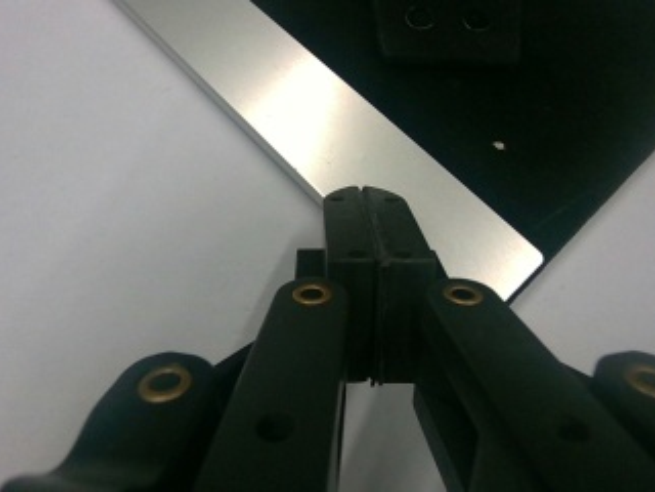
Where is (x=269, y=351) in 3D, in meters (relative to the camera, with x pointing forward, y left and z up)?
(0.062, 0.008, -0.015)

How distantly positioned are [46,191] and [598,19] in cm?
17.3

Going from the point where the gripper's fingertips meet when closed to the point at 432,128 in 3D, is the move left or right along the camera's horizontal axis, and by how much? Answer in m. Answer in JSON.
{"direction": "right", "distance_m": 0.021}

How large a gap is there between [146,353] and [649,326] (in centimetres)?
12.0

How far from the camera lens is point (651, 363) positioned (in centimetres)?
6.1

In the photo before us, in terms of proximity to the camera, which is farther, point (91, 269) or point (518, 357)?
point (91, 269)

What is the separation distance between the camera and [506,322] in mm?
67

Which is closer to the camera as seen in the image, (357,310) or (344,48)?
(357,310)

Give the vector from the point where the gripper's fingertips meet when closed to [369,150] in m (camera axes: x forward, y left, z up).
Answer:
(0.005, -0.004, 0.020)

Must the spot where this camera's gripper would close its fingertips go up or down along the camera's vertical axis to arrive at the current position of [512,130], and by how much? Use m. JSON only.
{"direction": "up", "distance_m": 0.025}

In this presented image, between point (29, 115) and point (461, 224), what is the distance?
0.409 ft

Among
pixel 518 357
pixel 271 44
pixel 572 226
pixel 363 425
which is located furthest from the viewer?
pixel 271 44

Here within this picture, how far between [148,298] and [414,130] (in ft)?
0.258

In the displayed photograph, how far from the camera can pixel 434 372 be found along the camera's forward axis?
0.073m

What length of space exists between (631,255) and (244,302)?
9.9 cm

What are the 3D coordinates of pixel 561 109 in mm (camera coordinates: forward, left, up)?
(119, -64, 37)

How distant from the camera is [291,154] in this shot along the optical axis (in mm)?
123

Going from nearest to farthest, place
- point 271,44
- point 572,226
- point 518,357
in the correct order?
1. point 518,357
2. point 572,226
3. point 271,44

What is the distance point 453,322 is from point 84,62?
0.135 m

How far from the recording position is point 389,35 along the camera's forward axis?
0.421 feet

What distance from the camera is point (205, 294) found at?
0.108 meters

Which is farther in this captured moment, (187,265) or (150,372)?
(187,265)

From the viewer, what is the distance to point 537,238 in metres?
0.105

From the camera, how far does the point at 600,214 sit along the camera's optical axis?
117mm

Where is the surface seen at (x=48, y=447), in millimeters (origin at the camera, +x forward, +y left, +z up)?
(95, 60, -43)

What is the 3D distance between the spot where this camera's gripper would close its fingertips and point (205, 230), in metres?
0.038

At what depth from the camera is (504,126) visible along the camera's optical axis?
0.377ft
